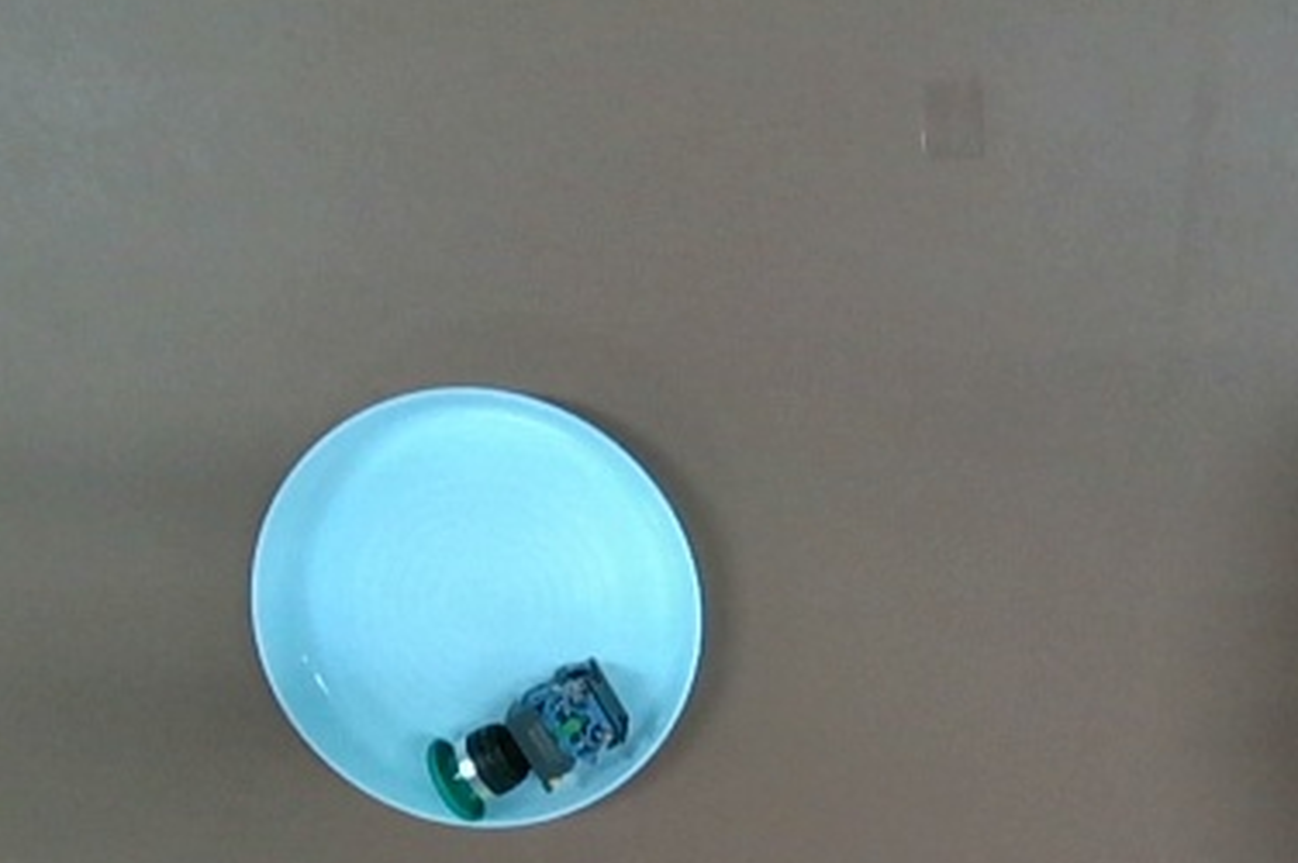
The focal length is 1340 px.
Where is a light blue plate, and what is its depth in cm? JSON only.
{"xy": [467, 543], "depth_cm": 55.3}
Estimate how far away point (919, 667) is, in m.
0.562
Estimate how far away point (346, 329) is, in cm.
53.4
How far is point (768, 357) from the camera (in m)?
0.533
